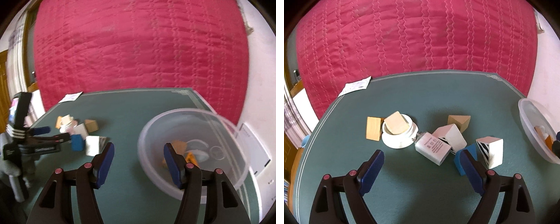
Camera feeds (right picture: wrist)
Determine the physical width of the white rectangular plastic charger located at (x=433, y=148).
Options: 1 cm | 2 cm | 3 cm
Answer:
3 cm
